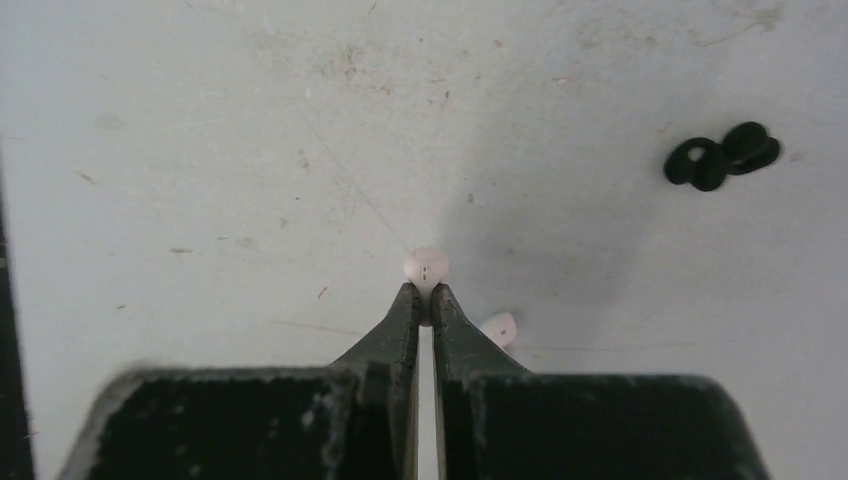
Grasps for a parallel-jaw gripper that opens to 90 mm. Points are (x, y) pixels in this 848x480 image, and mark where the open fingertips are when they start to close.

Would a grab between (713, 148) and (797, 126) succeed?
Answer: No

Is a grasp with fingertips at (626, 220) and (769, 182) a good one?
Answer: No

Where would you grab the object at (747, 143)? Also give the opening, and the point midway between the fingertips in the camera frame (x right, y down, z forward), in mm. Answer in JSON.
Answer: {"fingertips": [[643, 176], [792, 133]], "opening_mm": 74, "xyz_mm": [131, -39, 192]}

